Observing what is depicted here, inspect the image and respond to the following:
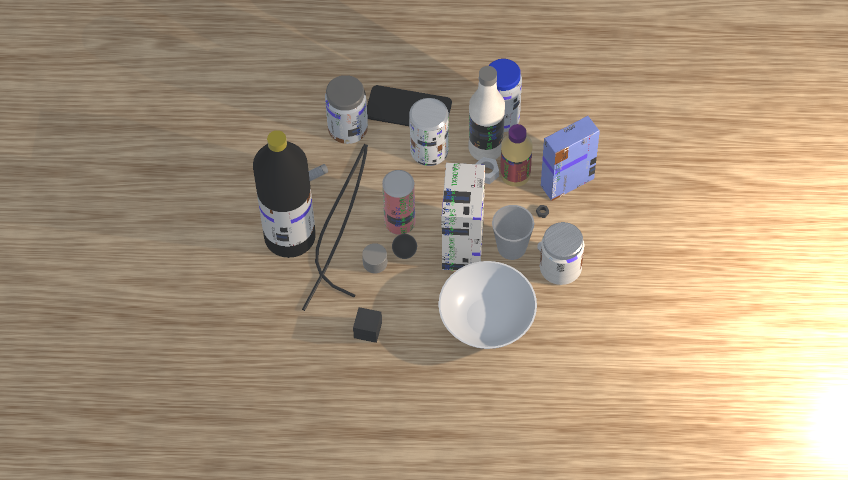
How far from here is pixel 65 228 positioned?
11.843ft

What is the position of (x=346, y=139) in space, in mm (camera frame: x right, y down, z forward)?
(-134, -174, 3666)

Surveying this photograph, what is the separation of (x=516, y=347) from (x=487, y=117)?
388mm

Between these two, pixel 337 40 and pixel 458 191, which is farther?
pixel 337 40

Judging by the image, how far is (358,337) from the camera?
3.50m

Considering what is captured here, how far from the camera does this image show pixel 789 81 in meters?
3.74

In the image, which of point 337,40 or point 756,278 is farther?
point 337,40

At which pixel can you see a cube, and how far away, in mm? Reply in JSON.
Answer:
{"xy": [367, 324], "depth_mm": 3471}

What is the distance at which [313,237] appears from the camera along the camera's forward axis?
3.58 meters

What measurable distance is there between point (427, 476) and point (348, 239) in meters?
0.45

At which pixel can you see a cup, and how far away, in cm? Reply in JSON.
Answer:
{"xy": [512, 230], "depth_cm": 358.0}

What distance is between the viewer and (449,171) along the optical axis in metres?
3.44

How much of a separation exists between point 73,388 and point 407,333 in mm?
554

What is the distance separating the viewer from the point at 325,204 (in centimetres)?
362.7

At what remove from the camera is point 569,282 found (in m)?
3.54

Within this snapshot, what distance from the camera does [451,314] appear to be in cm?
350.1

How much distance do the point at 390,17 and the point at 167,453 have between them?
919 mm

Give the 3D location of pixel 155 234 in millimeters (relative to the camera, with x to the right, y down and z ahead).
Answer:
(-457, -9, 3602)
